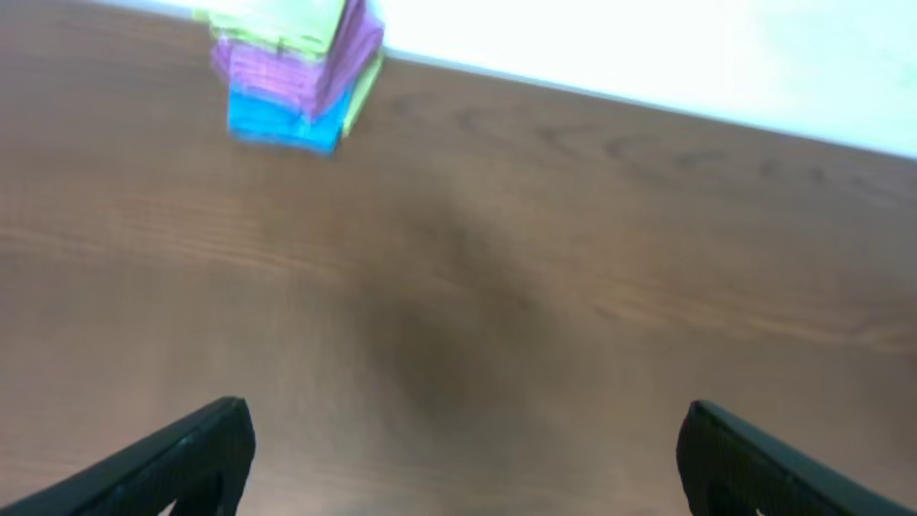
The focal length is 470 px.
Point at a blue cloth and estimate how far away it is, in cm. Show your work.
Location: (262, 121)
Opposite edges: (228, 120), (343, 120)
Span in pixels = 343 - 228 = 115 px
Physical span ≈ 11.9 cm
Distance from the camera = focal length * physical span / span in pixels = 470 * 11.9 / 115 = 48.6 cm
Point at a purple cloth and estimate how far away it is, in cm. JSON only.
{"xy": [301, 83], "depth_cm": 45.0}
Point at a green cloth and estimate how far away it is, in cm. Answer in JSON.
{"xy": [358, 105], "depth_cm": 55.1}
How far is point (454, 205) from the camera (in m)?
0.518
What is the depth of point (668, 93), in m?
0.689
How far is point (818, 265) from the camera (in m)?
0.589
